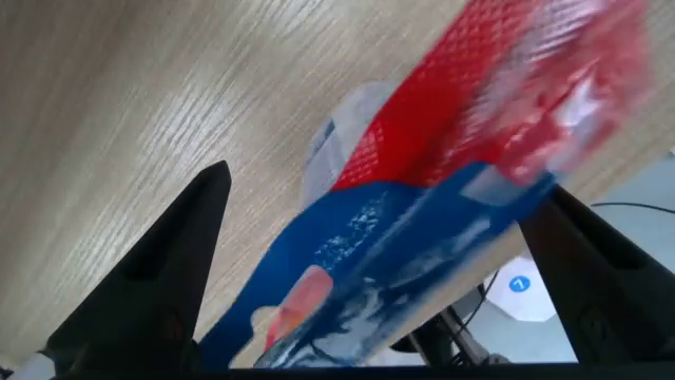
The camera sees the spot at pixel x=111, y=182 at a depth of 249mm.
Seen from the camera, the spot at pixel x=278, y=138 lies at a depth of 225mm.
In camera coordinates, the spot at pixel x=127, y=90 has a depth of 223mm.
